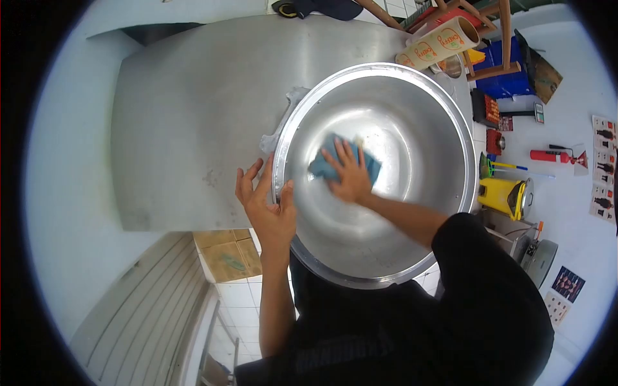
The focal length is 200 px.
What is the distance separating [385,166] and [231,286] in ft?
5.264

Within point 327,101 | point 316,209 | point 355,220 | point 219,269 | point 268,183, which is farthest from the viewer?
point 219,269

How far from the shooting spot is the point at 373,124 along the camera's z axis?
0.534 meters

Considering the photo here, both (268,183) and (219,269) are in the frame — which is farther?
(219,269)

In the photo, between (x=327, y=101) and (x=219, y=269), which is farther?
(x=219, y=269)

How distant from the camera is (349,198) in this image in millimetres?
497

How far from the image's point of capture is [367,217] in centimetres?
65.1

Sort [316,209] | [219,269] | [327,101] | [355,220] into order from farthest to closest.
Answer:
1. [219,269]
2. [355,220]
3. [316,209]
4. [327,101]

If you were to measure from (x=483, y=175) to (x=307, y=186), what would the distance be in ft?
7.110

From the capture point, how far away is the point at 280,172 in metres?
0.327

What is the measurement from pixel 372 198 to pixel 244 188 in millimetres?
310

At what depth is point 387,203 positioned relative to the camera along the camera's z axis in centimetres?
48.5

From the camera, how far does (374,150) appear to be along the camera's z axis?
0.566m

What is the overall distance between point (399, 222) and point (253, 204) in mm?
359

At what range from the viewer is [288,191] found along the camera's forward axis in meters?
0.326

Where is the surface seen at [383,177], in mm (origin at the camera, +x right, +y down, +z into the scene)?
(169, -43, 585)

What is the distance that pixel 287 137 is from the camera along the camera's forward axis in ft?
1.039

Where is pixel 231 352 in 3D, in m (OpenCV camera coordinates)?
(-1.233, 2.052, 1.657)

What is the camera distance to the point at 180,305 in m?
0.873

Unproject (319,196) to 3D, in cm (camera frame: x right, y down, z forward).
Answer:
(-2.3, 1.4, 54.7)

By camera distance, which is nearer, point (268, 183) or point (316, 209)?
point (268, 183)

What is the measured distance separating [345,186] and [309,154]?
0.401ft

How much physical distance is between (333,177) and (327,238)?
0.170m
